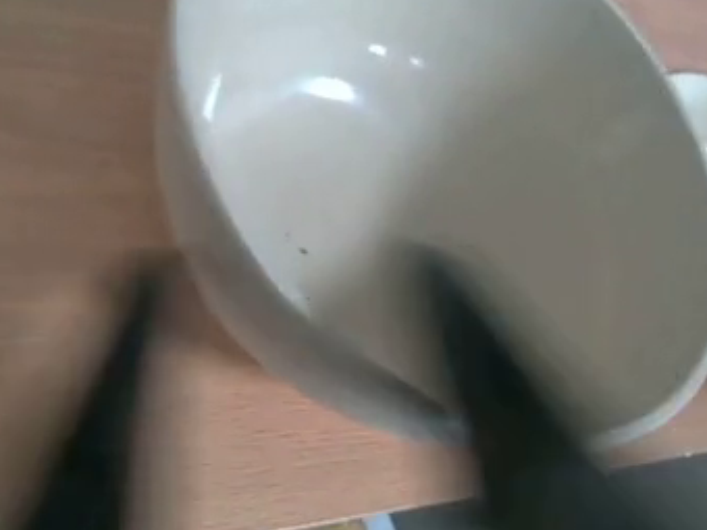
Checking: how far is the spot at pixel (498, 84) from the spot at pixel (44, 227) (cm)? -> 11.6 cm
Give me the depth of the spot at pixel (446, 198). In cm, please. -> 17.9 cm
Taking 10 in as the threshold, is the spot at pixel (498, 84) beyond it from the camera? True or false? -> False
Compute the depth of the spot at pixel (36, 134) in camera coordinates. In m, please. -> 0.153 m
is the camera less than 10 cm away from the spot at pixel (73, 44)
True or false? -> False
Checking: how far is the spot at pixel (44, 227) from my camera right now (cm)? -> 14.4 cm
